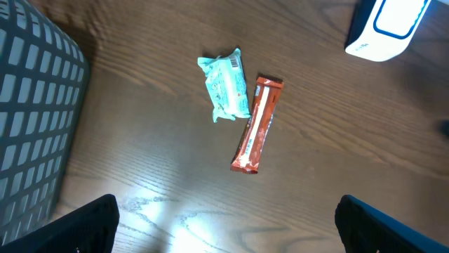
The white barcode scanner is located 438 millimetres from the end effector's fingertips.
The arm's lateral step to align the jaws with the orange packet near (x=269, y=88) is 82 millimetres right.
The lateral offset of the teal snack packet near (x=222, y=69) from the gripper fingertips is 5 millimetres left.
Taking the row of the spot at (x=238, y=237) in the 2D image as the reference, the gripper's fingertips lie above it.
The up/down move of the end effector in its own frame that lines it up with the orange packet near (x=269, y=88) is 52 millimetres down.
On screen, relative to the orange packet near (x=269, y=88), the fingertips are lower.
